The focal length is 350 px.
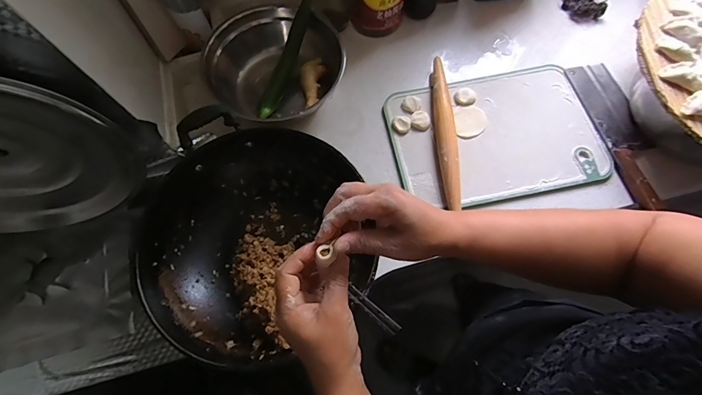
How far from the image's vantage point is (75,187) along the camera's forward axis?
586 mm

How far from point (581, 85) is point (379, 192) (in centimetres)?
61.6

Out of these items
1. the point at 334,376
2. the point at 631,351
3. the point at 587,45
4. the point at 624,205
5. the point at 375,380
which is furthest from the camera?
the point at 375,380

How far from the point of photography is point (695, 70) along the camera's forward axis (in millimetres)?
545

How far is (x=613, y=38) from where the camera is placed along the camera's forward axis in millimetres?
751

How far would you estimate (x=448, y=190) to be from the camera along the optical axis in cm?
60.6

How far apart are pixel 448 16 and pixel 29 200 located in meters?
0.878

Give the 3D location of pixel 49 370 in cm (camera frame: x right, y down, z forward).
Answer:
(-48.3, 27.7, 56.1)

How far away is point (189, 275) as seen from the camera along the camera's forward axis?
0.565 metres

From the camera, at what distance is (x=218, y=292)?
0.570 metres

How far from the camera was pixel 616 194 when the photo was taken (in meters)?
0.623

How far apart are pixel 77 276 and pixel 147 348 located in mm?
183

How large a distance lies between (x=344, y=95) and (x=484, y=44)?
1.069 ft

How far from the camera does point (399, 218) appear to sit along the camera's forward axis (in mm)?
310

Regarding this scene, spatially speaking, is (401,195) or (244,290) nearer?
(401,195)

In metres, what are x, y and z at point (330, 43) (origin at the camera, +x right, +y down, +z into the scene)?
(-0.042, -0.313, 0.714)

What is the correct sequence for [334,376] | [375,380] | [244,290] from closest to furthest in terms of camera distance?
[334,376]
[244,290]
[375,380]

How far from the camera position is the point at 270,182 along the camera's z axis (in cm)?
62.5

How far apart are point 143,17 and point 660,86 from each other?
2.846 ft

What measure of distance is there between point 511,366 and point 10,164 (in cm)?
71.1

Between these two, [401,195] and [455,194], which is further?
[455,194]

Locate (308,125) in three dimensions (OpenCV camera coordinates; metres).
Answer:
(-0.084, -0.141, 0.688)
